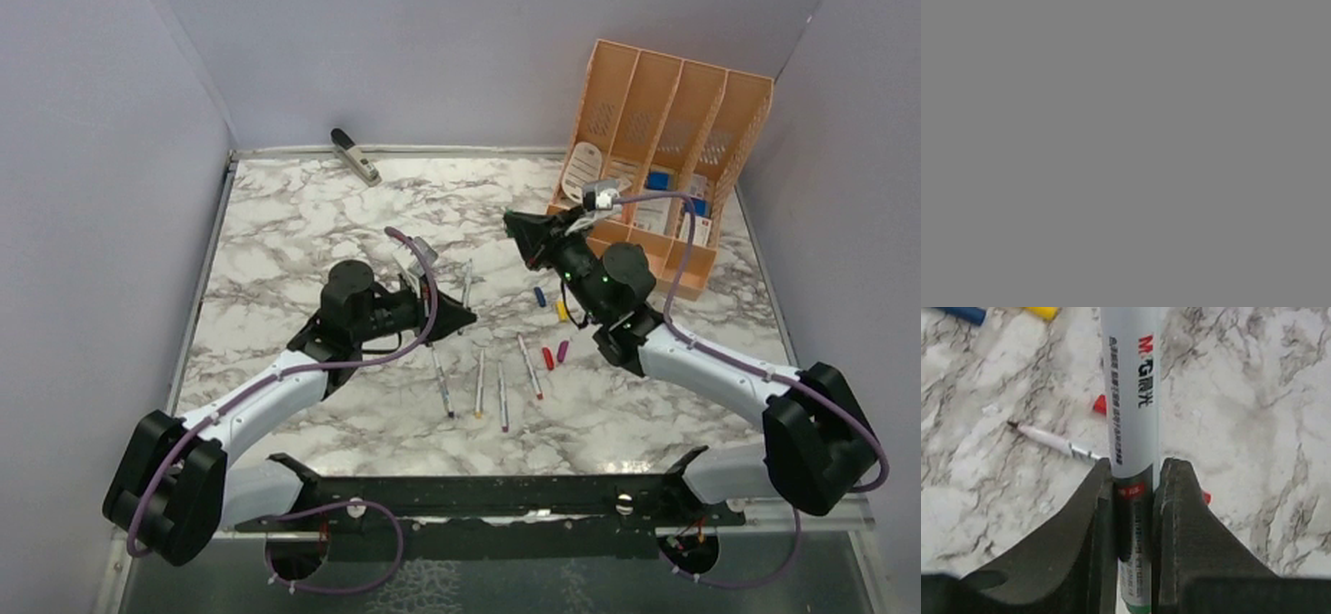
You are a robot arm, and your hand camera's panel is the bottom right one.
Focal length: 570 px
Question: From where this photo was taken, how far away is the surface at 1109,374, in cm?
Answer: about 9.9 centimetres

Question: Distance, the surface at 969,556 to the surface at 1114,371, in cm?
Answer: about 23.7 centimetres

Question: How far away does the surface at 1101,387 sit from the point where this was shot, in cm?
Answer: about 38.1 centimetres

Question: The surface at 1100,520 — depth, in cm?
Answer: about 10.4 centimetres

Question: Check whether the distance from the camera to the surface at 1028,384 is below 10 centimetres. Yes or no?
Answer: no

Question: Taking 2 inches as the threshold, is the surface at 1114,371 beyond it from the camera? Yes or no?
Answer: yes

